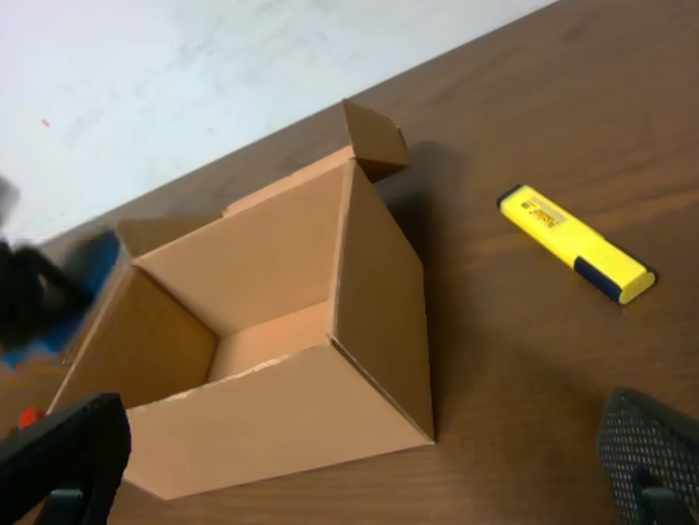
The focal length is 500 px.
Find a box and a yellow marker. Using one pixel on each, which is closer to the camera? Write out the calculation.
Box: pixel (254, 341), depth: about 39.4 cm
Yellow marker: pixel (600, 262), depth: about 26.0 cm
Depths: 26.0 < 39.4
Answer: yellow marker
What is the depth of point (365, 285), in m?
0.248
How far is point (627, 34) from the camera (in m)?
0.418
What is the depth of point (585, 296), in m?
0.270
